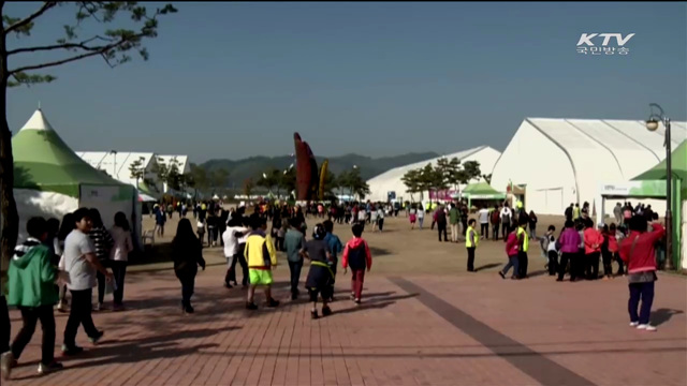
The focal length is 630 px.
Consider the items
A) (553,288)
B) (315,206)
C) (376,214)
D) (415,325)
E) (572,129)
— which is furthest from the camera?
(572,129)

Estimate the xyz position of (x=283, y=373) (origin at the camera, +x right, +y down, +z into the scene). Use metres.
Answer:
(-0.58, 1.76, 6.16)

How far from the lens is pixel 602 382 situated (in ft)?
19.4

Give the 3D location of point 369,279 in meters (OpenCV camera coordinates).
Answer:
(0.59, 1.93, 14.14)

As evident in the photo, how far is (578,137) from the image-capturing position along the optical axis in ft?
212

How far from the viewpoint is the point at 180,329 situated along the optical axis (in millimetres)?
8312

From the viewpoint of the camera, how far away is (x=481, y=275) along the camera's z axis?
15.0 m

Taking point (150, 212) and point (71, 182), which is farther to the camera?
point (150, 212)

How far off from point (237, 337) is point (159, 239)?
19349mm

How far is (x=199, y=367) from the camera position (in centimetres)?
635

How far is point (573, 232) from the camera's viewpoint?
1373 cm

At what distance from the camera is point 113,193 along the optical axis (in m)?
17.9

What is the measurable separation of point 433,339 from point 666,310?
4.48 m

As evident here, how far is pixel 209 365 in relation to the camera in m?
6.45

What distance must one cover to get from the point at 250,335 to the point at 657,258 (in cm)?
1166

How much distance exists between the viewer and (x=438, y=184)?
73750mm

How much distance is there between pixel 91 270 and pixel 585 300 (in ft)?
26.3

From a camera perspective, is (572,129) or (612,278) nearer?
(612,278)

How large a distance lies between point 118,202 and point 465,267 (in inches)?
393

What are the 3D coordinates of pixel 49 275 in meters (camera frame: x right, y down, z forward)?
(-2.78, 0.78, 5.99)

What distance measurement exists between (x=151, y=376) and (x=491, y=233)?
25205 mm

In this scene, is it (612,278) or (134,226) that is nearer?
(612,278)

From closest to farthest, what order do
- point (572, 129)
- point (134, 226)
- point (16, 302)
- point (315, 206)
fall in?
point (16, 302)
point (134, 226)
point (315, 206)
point (572, 129)
